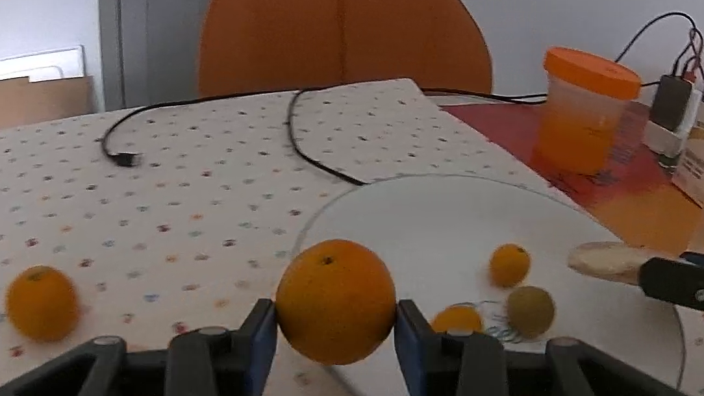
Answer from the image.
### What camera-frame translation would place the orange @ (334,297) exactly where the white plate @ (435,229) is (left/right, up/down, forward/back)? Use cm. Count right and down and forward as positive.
6.0, -0.7, 16.4

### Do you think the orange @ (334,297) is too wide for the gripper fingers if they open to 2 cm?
yep

